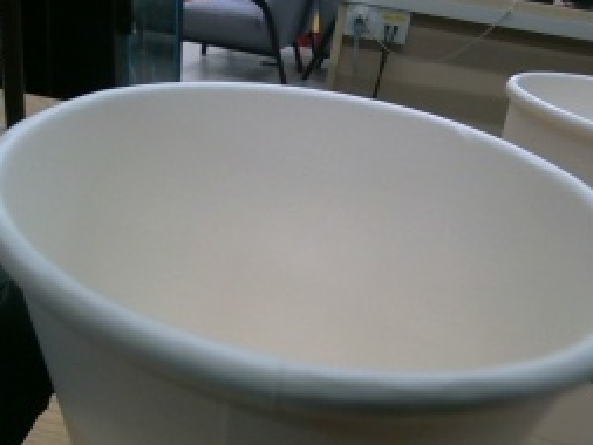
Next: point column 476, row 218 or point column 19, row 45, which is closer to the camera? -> point column 476, row 218
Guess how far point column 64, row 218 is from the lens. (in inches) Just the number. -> 2.8
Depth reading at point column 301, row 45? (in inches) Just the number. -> 146.3
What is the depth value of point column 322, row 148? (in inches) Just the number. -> 4.0
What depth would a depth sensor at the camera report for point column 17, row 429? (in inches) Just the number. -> 2.6
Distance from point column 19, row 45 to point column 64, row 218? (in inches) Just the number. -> 4.8
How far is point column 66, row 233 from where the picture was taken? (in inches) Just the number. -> 2.9
